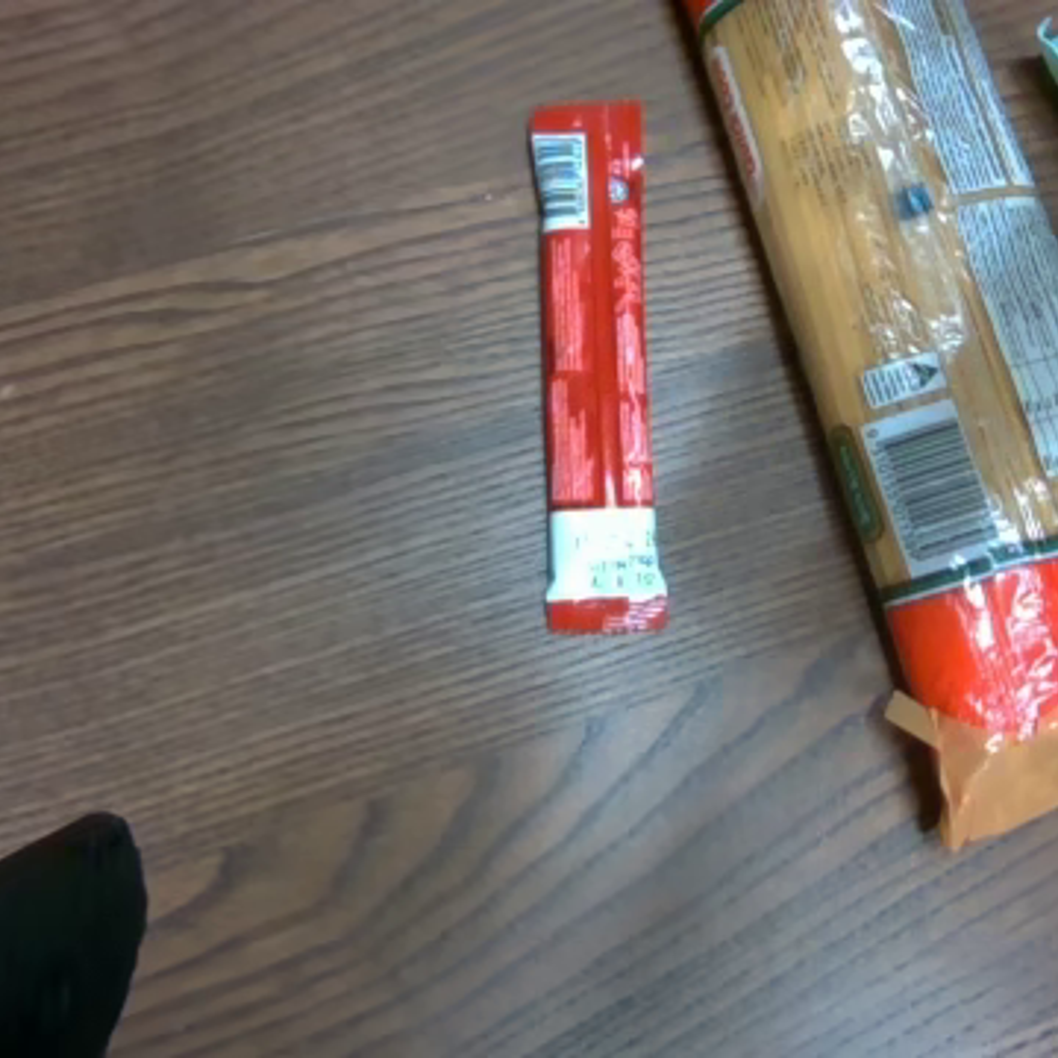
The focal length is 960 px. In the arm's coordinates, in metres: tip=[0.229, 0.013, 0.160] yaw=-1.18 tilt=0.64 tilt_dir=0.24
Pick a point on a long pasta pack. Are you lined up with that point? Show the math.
Long pasta pack: pixel (985, 454)
Where the gripper would land, going straight down: (558, 761)
Error right in the image ≈ 0.114 m
Error up in the image ≈ 0.084 m
Image right, in the arm's axes = (cos(yaw), sin(yaw)) = (cos(-1.18), sin(-1.18)) = (0.381, -0.925)
Image up, in the arm's axes = (-sin(yaw), cos(yaw)) = (0.925, 0.381)
Move = error right · image right + error up · image up = 0.114 · (0.381, -0.925) + 0.084 · (0.925, 0.381) = (0.121, -0.073) m
Goal = tip + move = (0.229, 0.013) + (0.121, -0.073) = (0.350, -0.060) m
Length of the move = √(0.121² + (-0.073)²) = 0.141 m
Lined up (within 0.02 m)? 0.141 ≥ 0.02, so no
